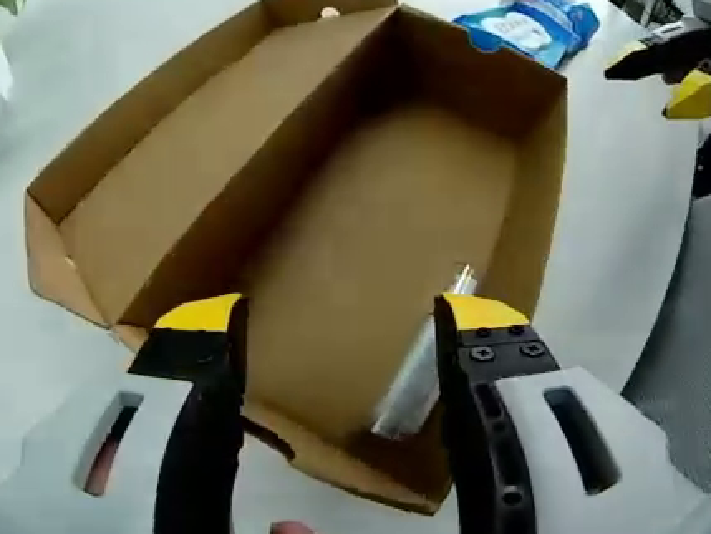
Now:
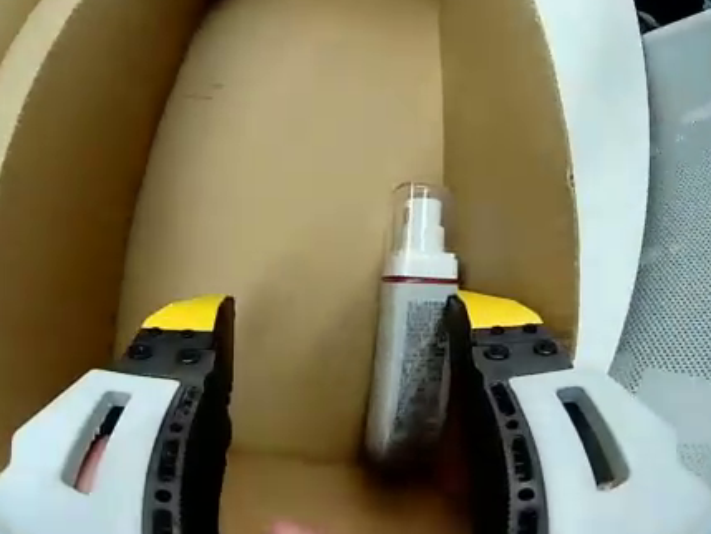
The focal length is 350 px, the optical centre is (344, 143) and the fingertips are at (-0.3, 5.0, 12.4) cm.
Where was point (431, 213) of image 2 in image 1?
[469, 287]
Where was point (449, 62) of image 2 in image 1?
[514, 197]
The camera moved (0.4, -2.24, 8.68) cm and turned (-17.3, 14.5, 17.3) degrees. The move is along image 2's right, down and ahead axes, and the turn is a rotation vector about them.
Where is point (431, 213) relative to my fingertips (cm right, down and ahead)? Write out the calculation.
Match in image 1: (469, 287)
Lens distortion: too large to triangulate
Depth by eye ≈ 14.2 cm
Right of the camera ≈ 3.7 cm
Down from the camera ≈ 2.9 cm
From the fingertips = (right, down, depth) - fingertips = (3.7, 2.9, 14.2) - (-0.3, 5.0, 12.4) = (4.0, -2.1, 1.8) cm
Between the fingers? no
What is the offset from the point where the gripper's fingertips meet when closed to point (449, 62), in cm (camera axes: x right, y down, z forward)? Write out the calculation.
Match in image 1: (514, 197)
Lens distortion: too large to triangulate
Depth by eye ≈ 18.7 cm
Right of the camera ≈ 6.0 cm
Down from the camera ≈ -4.6 cm
From the fingertips = (right, down, depth) - fingertips = (6.0, -4.6, 18.7) - (-0.3, 5.0, 12.4) = (6.3, -9.6, 6.3) cm
Between the fingers? no
